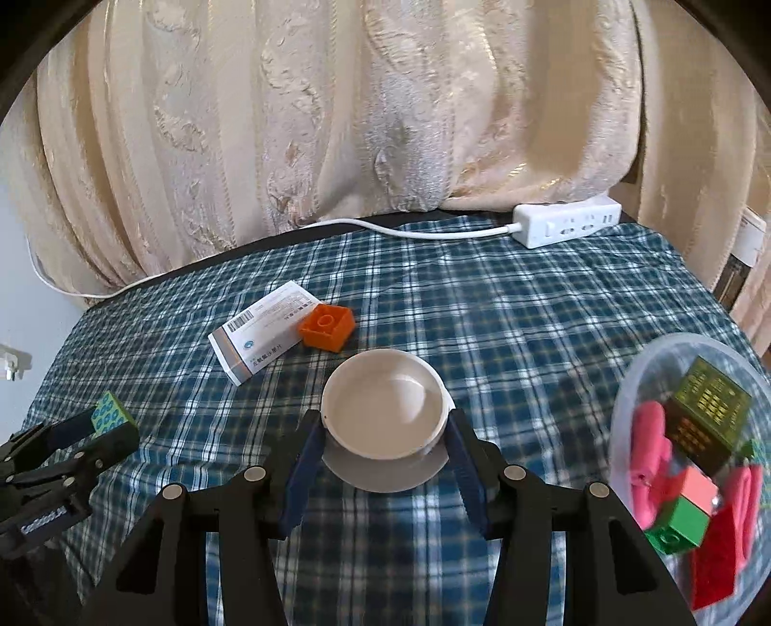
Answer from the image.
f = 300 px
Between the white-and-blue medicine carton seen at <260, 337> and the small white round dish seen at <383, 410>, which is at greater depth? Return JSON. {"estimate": "white-and-blue medicine carton"}
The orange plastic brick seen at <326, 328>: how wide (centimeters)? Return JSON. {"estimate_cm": 4.1}
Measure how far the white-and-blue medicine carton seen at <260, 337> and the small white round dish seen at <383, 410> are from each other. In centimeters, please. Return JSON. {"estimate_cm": 15.5}
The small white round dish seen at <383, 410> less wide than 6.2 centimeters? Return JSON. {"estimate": true}
